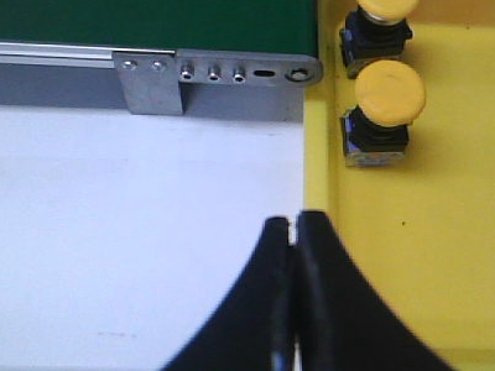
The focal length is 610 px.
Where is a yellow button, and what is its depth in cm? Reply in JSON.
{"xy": [390, 90], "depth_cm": 31.5}
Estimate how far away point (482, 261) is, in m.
0.35
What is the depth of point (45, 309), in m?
0.32
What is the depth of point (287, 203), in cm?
36.2
